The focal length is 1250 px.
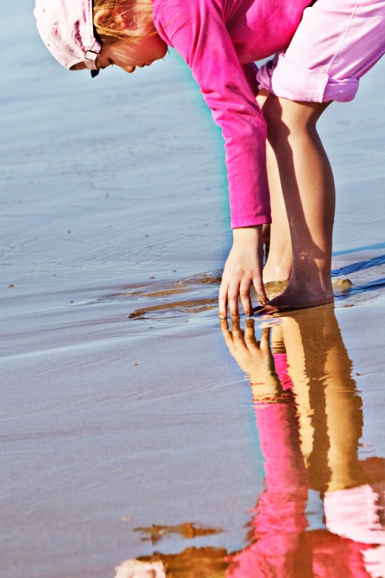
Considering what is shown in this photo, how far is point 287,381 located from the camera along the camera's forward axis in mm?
2775

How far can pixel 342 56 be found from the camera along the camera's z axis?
307 cm

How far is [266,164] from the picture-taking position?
3.25 meters

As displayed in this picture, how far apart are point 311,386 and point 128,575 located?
83 centimetres

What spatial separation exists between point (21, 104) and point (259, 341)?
3526 mm

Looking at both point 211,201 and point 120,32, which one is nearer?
point 120,32

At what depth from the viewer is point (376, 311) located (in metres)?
3.16

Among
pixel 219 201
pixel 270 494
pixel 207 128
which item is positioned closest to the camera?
pixel 270 494

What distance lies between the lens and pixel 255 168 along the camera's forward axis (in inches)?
111

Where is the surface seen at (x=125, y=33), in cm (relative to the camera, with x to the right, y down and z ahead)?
(-16, -59, 287)

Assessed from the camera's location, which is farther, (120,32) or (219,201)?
(219,201)

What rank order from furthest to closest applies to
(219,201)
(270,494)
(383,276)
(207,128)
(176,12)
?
(207,128) → (219,201) → (383,276) → (176,12) → (270,494)

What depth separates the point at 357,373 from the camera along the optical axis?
275 centimetres

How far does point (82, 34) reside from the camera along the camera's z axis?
9.44 ft

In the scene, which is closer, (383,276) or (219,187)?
(383,276)

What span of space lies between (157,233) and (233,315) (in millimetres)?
1109

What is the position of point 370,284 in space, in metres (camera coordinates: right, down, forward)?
(0.49, -0.01, 3.44)

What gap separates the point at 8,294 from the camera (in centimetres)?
378

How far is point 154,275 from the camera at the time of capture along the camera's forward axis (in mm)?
3786

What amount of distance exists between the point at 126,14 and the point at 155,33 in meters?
0.09

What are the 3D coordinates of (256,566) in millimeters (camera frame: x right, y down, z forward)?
(101, 432, 1977)

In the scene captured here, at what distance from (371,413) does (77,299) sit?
1.35m

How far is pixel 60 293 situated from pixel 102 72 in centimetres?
359
